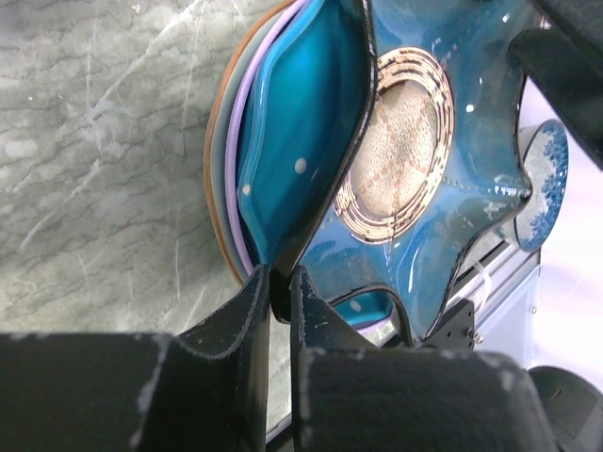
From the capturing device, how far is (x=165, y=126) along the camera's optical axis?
171 millimetres

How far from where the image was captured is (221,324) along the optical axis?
8.5cm

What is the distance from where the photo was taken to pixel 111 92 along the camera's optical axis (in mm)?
154

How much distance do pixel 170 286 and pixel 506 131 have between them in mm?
210

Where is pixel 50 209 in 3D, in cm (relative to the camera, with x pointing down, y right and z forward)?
(-0.8, -10.1, 14.8)

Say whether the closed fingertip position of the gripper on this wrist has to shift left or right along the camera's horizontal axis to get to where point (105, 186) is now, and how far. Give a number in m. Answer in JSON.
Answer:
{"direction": "left", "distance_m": 0.079}

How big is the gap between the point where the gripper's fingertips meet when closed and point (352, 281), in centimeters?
5.8

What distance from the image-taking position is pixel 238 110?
0.468 ft

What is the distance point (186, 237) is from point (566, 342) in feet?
1.92

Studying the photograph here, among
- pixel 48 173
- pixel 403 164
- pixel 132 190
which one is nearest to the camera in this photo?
pixel 48 173

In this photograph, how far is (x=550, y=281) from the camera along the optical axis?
0.51 metres

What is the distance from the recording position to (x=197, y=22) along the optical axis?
171mm

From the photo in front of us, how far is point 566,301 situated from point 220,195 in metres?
0.55

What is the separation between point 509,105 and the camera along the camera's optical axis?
21.1 cm

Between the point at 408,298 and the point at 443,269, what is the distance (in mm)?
28

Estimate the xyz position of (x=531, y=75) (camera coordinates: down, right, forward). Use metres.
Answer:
(-0.078, 0.118, 0.186)

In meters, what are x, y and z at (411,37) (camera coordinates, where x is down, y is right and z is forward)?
(-0.095, 0.055, 0.182)

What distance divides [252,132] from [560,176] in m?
0.36

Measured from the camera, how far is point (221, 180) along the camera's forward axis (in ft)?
0.50

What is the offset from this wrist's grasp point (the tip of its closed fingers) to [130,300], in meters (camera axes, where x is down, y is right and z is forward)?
(0.017, -0.075, 0.025)

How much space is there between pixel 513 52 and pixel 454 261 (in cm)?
11.7

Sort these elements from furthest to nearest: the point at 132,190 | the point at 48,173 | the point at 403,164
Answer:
1. the point at 403,164
2. the point at 132,190
3. the point at 48,173

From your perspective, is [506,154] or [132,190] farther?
[506,154]

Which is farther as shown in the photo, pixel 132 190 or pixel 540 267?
pixel 540 267

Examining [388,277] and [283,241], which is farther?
[388,277]

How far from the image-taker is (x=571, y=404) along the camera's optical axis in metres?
0.24

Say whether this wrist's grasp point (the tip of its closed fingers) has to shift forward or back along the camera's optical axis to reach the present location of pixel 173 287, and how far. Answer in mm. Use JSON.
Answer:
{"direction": "forward", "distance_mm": 38}
